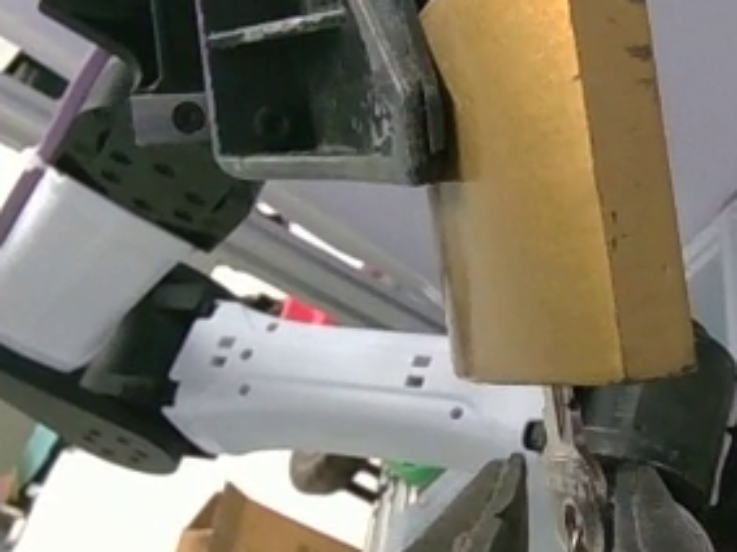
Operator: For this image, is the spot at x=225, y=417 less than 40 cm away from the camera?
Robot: no
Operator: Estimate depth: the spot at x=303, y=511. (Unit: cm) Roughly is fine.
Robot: about 291 cm
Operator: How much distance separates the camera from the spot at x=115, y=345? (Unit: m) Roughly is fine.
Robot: about 0.56 m
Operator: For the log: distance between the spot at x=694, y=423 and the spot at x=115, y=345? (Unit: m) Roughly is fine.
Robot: about 0.27 m
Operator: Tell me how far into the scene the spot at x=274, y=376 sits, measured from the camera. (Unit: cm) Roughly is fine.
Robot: about 54 cm
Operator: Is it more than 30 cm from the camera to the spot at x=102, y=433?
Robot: yes
